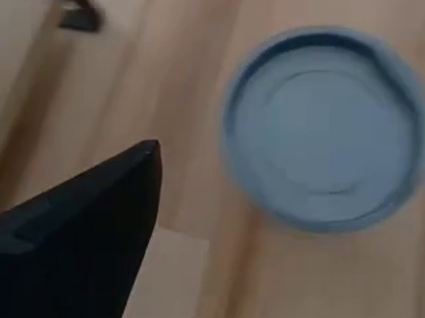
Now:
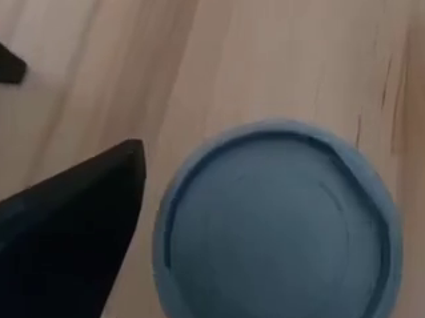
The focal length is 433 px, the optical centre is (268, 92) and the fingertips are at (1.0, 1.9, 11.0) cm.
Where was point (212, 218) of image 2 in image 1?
[266, 108]
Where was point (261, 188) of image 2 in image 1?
[306, 82]
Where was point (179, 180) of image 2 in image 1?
[238, 74]
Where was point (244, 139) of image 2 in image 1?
[295, 42]
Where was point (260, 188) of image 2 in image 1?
[305, 82]
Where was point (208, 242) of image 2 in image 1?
[263, 126]
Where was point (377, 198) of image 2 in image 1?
[413, 95]
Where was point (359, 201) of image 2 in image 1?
[395, 98]
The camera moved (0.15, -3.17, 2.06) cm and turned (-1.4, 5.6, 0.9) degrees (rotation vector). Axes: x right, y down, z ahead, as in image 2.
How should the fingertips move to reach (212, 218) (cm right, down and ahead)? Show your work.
In image 1: (266, 108)
Lens distortion: small
Without the rotation = (266, 108) rotated by (1.4, -5.6, -0.9) degrees = (224, 98)
Disparity in y = 98 - 218 = -120 px
Pixels from centre = 98 - 92 = 6 px
Depth = (focal length * move down - pixels from centre * move ahead) / disparity = (433 * (-3.17) - 6 * 2.06) / (-120) = (-1372.61 - 12.36) / (-120) = -1384.97 / (-120) = 11.5 cm
Right of the camera = (x - centre x) * depth / focal length = (212 - 268) * 11.5 / 433 = -1.5 cm
Down from the camera = (y - centre y) * depth / focal length = (218 - 92) * 11.5 / 433 = 3.3 cm
From the fingertips = (right, down, depth) - fingertips = (-1.5, 3.3, 11.5) - (1.0, 1.9, 11.0) = (-2.5, 1.4, 0.5) cm
If I closed now, would that point be between the fingertips? maybe
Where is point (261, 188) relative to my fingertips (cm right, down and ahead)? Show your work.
In image 1: (306, 82)
Lens distortion: small
Without the rotation = (306, 82) rotated by (1.4, -5.6, -0.9) degrees = (263, 71)
Disparity in y = 71 - 188 = -117 px
Pixels from centre = 71 - 92 = -21 px
Depth = (focal length * move down - pixels from centre * move ahead) / disparity = (433 * (-3.17) - (-21) * 2.06) / (-117) = (-1372.61 - (-43.26)) / (-117) = -1329.35 / (-117) = 11.4 cm
Right of the camera = (x - centre x) * depth / focal length = (261 - 268) * 11.4 / 433 = -0.2 cm
Down from the camera = (y - centre y) * depth / focal length = (188 - 92) * 11.4 / 433 = 2.5 cm
From the fingertips = (right, down, depth) - fingertips = (-0.2, 2.5, 11.4) - (1.0, 1.9, 11.0) = (-1.2, 0.6, 0.4) cm
If I closed now, would that point be between the fingertips? yes
